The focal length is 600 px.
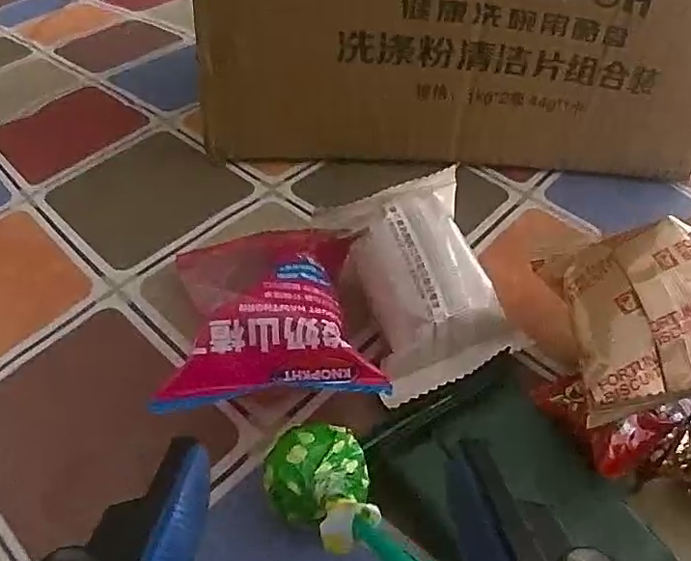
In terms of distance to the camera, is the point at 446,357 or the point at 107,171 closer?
the point at 446,357

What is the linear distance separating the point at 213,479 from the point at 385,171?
14.6cm

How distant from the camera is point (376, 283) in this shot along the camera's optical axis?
0.543ft

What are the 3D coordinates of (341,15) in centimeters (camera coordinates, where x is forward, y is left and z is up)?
(19.3, 0.1, 9.2)

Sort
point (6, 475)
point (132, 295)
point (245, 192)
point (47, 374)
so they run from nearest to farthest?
point (6, 475)
point (47, 374)
point (132, 295)
point (245, 192)

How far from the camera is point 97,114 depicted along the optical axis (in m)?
0.269

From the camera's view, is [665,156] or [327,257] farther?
[665,156]

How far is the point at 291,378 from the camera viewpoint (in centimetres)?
14.0

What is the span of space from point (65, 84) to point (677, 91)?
30.9 centimetres

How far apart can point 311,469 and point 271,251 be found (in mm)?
67

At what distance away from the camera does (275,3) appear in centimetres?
18.8

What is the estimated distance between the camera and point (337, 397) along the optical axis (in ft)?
0.536

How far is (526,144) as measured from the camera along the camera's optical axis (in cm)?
23.7

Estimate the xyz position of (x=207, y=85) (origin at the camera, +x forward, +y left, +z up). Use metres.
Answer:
(0.211, 0.052, 0.074)

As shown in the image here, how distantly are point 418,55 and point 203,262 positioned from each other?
0.107 m

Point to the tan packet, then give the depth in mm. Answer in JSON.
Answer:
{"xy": [663, 322], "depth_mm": 135}

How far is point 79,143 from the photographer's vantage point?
251mm

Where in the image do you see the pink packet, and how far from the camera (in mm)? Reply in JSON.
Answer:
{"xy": [272, 332], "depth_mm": 142}

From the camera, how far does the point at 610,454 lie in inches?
5.31
